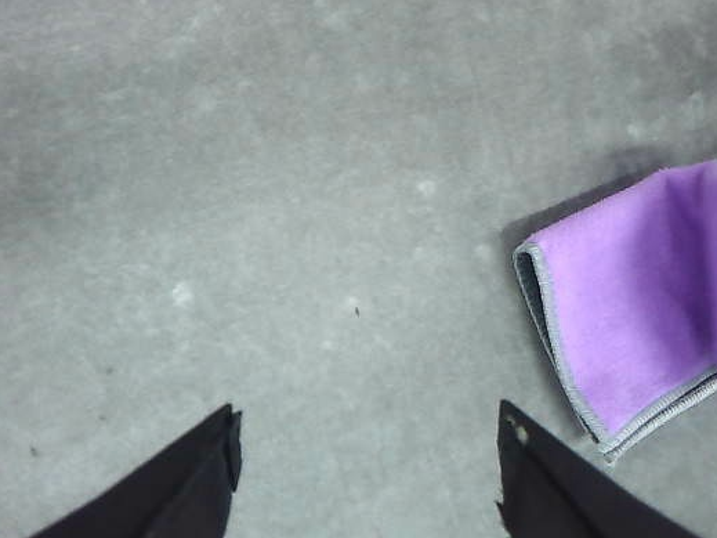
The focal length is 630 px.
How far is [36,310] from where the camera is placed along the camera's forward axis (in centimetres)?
26.3

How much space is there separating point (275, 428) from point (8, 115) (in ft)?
0.573

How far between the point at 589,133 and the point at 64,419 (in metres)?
0.293

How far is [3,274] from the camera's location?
10.23 inches

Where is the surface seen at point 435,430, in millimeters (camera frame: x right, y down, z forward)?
(39, 82, 315)

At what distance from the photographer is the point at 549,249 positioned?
309mm

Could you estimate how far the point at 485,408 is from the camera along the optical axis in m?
0.323

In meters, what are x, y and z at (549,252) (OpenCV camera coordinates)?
(0.094, -0.008, 0.309)

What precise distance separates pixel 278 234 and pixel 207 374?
0.071 m

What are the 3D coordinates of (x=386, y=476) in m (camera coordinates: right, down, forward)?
(0.014, 0.102, 0.308)

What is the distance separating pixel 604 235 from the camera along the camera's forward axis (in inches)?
12.75

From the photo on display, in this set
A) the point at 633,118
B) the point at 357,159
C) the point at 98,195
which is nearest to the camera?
the point at 98,195

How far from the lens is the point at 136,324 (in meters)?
0.274

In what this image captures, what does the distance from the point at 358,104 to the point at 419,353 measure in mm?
126

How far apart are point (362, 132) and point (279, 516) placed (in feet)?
0.610

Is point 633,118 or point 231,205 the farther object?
point 633,118

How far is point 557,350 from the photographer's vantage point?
1.045 feet

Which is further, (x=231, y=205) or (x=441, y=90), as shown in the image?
(x=441, y=90)

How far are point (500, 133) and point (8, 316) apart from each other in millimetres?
243

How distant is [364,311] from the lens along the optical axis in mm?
304

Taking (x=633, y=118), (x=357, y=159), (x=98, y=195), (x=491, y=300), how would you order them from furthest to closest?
(x=633, y=118)
(x=491, y=300)
(x=357, y=159)
(x=98, y=195)

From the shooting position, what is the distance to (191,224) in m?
0.281

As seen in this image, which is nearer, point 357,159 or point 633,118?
point 357,159
